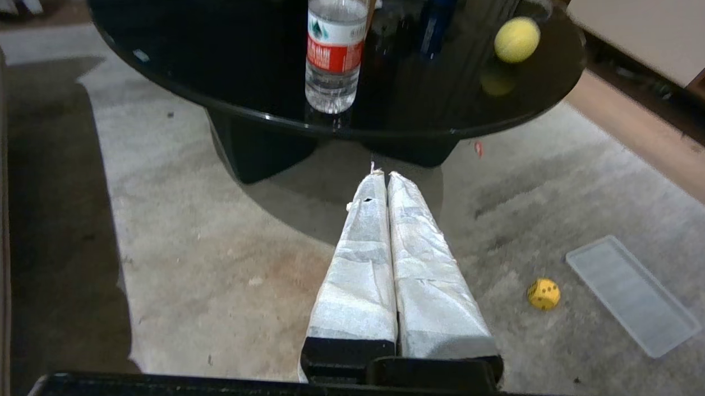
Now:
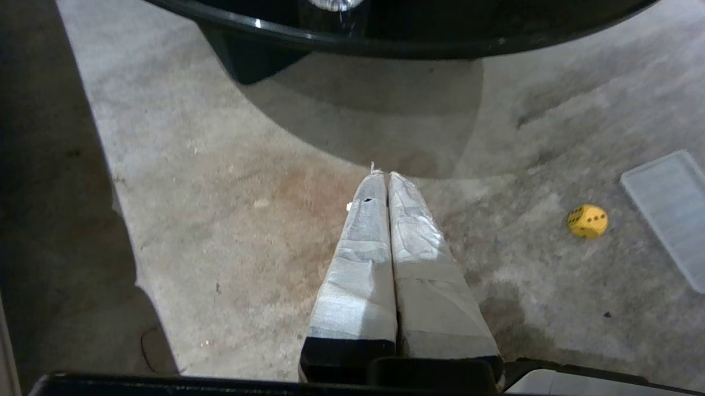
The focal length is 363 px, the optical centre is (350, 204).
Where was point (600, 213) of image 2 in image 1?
[552, 285]
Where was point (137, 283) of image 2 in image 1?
[131, 356]
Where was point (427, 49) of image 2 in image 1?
[391, 136]
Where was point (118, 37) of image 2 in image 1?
[141, 147]
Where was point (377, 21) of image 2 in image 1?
[357, 120]
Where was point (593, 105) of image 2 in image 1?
[533, 201]
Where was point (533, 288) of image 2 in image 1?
[505, 356]
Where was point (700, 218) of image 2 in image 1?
[638, 291]
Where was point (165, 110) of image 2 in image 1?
[175, 203]
